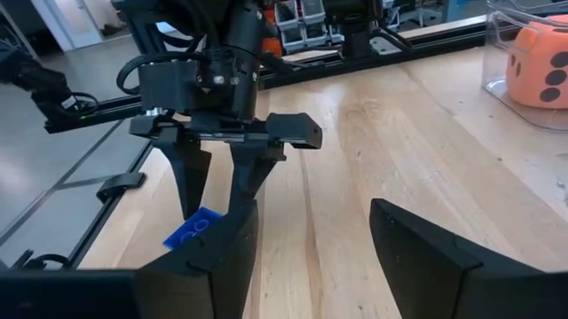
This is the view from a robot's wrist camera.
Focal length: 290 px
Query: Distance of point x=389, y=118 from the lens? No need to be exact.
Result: 38 centimetres
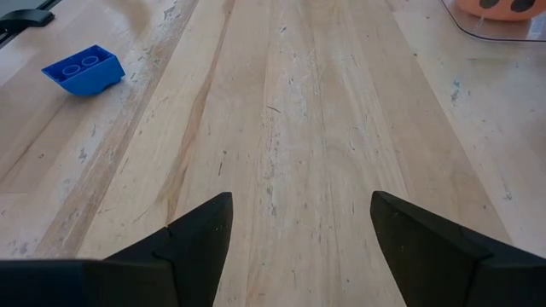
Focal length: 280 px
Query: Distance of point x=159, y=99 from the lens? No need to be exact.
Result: 23 centimetres
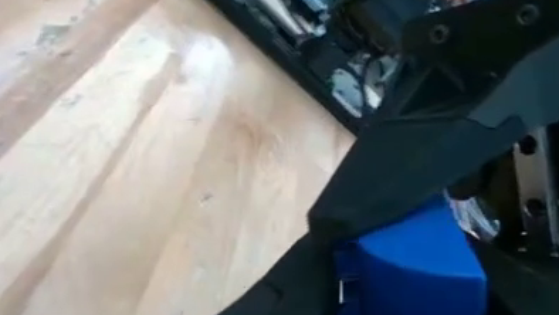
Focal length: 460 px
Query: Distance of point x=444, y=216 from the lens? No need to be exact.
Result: 9 centimetres
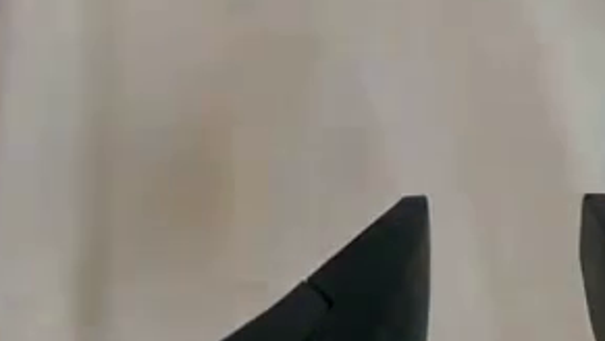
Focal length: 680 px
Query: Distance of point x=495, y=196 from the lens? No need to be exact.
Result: 25 centimetres
